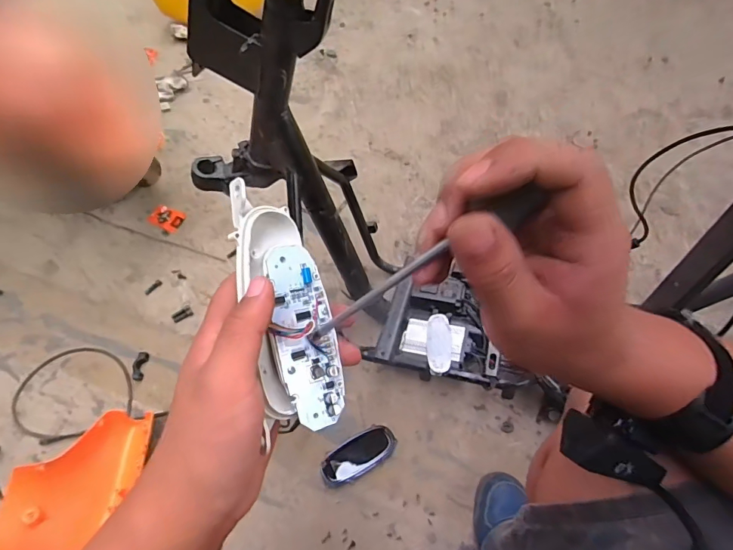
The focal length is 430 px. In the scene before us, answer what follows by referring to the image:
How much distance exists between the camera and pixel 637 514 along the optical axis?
0.990 feet

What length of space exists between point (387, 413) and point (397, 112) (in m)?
0.792

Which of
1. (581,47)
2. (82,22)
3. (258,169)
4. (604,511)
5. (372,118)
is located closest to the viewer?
(604,511)

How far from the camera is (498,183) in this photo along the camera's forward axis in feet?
0.503

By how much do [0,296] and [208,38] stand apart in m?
0.726

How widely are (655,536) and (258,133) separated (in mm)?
559

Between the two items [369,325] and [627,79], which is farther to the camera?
[627,79]

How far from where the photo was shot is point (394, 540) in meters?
0.664

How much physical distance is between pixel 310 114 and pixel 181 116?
32.8cm

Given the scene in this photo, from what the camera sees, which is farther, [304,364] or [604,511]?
[604,511]

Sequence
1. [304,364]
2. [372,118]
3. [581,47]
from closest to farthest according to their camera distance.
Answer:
1. [304,364]
2. [372,118]
3. [581,47]

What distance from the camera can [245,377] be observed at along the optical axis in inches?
8.36

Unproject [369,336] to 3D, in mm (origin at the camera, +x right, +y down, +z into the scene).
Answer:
(5, 119, 826)

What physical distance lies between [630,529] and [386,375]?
1.685 ft

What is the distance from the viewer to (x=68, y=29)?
0.680 meters

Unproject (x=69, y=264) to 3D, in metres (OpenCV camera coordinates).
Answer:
(-0.611, -0.023, 0.880)

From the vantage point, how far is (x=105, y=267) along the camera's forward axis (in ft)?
2.889

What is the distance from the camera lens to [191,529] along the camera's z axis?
0.206 meters

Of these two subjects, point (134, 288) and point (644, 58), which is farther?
point (644, 58)

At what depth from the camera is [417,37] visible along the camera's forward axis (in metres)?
1.318

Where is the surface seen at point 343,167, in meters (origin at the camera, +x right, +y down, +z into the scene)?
(-0.038, -0.178, 0.705)

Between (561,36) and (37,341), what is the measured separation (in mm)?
1610

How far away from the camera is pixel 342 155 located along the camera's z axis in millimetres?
1057
